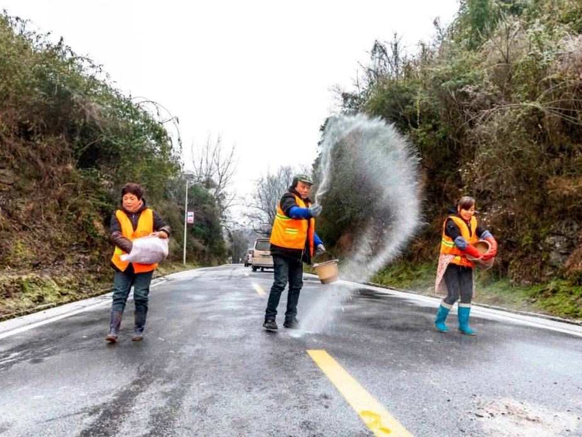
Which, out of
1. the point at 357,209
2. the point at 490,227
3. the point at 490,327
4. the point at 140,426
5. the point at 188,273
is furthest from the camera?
the point at 188,273

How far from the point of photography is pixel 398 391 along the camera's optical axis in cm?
322

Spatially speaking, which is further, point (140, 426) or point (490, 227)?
point (490, 227)

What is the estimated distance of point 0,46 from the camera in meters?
11.3

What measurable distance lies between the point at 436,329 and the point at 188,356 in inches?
128

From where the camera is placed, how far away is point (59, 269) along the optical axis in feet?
33.8

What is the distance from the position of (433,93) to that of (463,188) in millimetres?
3783

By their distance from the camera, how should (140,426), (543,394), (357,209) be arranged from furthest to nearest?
(357,209) > (543,394) > (140,426)

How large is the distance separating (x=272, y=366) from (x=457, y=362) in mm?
1736

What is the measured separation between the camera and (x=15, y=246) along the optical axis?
9.73m

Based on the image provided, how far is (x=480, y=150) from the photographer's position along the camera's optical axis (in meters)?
12.2

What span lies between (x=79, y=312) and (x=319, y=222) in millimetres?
14804

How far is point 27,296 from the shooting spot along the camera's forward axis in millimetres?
8043

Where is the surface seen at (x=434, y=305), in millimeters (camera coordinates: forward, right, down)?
(8579, 2810, 1705)

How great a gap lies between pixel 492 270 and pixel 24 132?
42.7 feet

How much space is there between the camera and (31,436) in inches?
99.2

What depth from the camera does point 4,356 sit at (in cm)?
444

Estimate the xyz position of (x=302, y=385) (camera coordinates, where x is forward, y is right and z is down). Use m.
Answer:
(3.31, 0.09, 1.26)

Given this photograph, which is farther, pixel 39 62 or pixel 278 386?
pixel 39 62

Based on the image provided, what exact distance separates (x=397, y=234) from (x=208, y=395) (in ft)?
49.2

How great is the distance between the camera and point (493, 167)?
11.1 meters

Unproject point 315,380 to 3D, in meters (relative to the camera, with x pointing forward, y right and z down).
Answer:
(3.44, 0.19, 1.26)

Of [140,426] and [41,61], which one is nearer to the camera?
[140,426]
